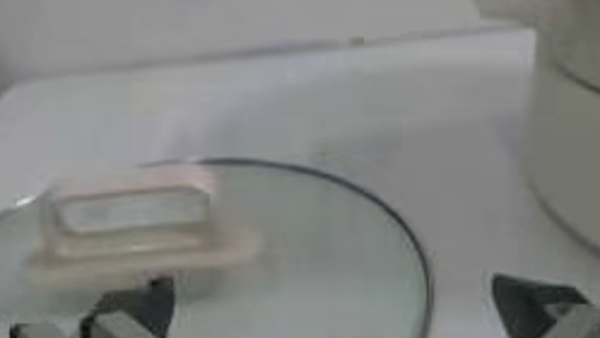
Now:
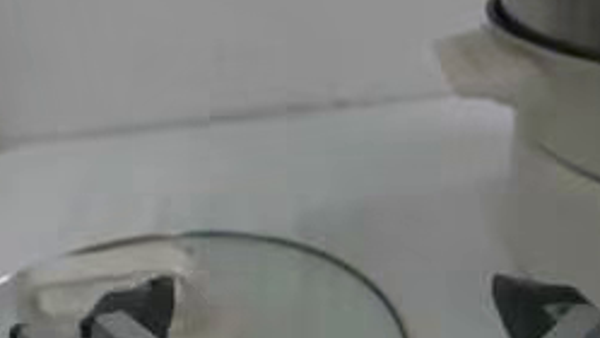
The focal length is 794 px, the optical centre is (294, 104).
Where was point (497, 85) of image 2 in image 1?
[520, 7]
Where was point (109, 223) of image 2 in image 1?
[127, 151]
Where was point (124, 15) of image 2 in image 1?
out of view
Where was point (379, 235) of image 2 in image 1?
[396, 163]
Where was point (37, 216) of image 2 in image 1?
[55, 145]
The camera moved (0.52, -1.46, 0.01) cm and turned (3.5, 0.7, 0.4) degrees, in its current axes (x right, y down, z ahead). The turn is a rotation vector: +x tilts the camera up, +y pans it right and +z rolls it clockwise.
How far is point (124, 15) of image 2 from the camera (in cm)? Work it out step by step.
In image 1: out of view, so can't triangulate
Depth by eye ≈ 70.3 cm
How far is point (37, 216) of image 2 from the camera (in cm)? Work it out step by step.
In image 1: (55, 145)
Lens distortion: small
With the camera's turn undone = (55, 145) rotated by (-3.5, -0.7, -0.4) degrees = (44, 196)
Disparity in y = 196 - 216 = -20 px
Pixels from centre = 196 - 104 = 92 px
Depth = (focal length · move down - pixels from centre · move ahead) / disparity = (794 · (-1.46) - 92 · 0.01) / (-20) = (-1159.24 - 0.92) / (-20) = -1160.16 / (-20) = 58.0 cm
